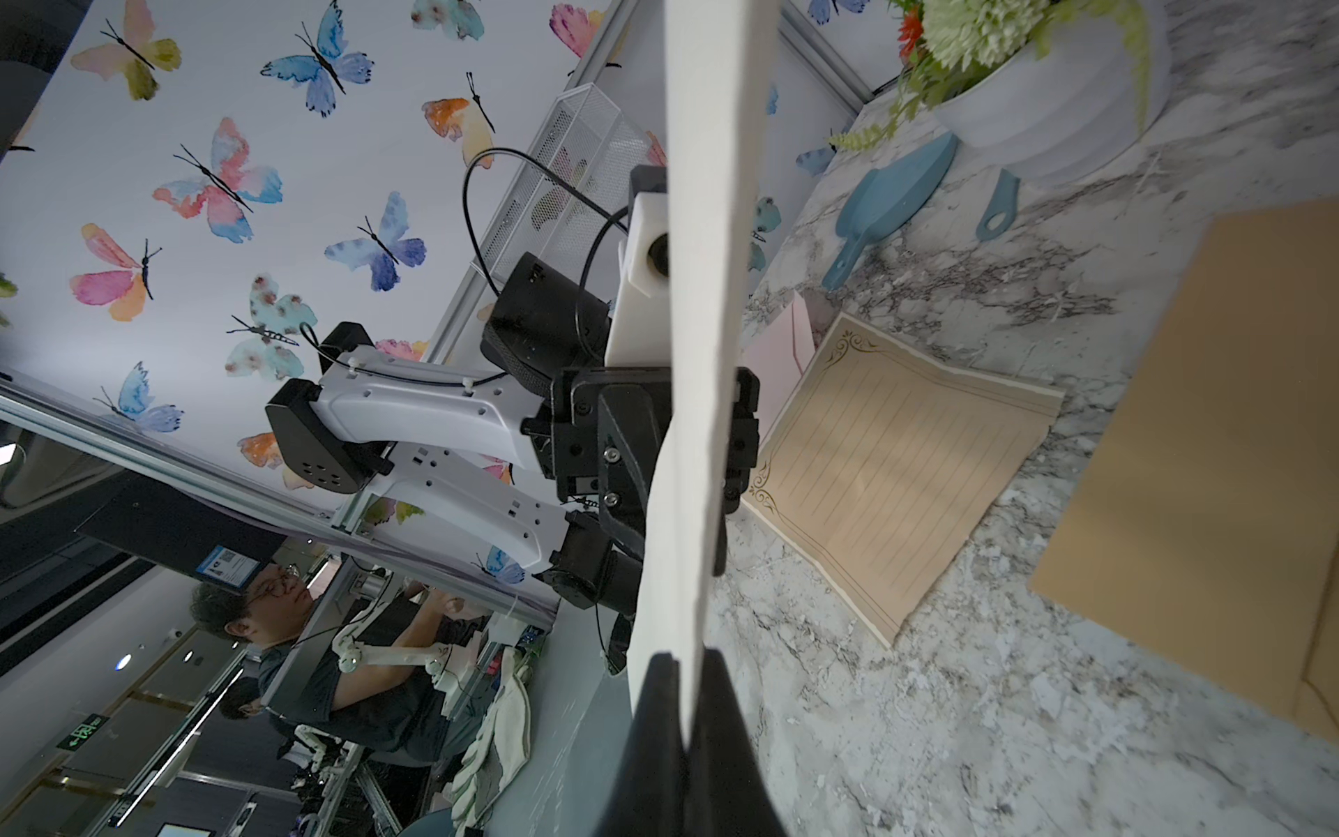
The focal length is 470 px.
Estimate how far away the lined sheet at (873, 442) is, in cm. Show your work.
True size ≈ 16.9 cm
Edge pixels: (798, 386), (978, 520)
Size in the image = √((978 − 798)² + (520 − 386)²) = 224 px
Depth = focal length × true size ÷ size in the image = 470 × 16.9 ÷ 224 = 35.5 cm
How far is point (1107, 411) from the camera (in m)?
0.262
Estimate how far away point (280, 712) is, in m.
0.831
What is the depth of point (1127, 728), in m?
0.200
